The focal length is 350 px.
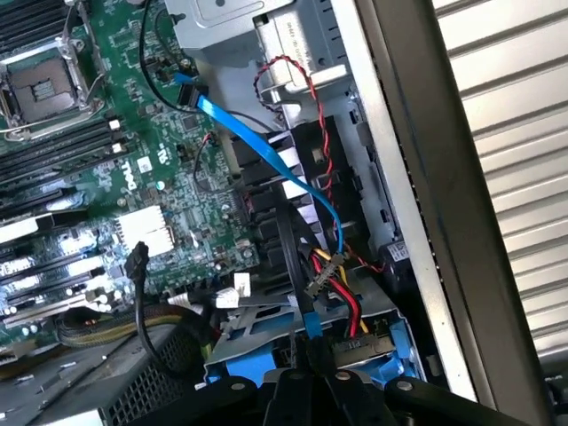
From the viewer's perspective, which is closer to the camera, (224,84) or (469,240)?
(469,240)

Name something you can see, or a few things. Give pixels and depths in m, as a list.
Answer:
- black connector (359, 346): 0.181 m
- disk (257, 351): 0.196 m

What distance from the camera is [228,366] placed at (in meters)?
0.19

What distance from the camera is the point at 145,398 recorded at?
23.0 centimetres

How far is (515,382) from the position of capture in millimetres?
170

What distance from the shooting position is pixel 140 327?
24.0 centimetres

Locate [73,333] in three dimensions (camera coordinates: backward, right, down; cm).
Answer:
(-25.3, -15.4, 8.5)

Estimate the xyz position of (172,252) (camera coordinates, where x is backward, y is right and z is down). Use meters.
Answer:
(-0.330, -0.105, 0.033)

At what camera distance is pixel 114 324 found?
0.25 metres

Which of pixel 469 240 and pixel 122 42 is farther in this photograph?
pixel 122 42

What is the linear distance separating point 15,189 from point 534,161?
0.49m

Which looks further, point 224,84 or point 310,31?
point 224,84

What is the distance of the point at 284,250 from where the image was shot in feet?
0.59

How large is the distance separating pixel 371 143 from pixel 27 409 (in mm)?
256

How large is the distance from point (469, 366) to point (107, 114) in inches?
12.81

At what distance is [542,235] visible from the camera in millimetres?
330

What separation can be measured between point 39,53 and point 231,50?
8.00 inches

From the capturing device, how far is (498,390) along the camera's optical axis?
170 millimetres
